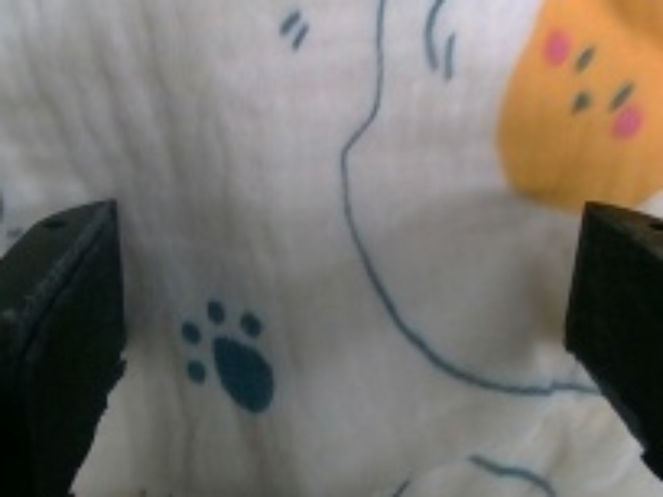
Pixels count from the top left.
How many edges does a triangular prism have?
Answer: Nine
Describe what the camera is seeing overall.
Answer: A pale, wrinkled cloth fills the view, printed with dark blue lines, a paw print and part of an orange cartoon face with pink cheeks. Two black gripper fingers reach in from the left and right edges. Nothing else can be clearly seen lying on the cloth.
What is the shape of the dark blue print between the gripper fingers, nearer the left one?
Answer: A paw print
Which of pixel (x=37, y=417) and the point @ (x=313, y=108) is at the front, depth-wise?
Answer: Pixel (x=37, y=417)
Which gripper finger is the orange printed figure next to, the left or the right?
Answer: The right one
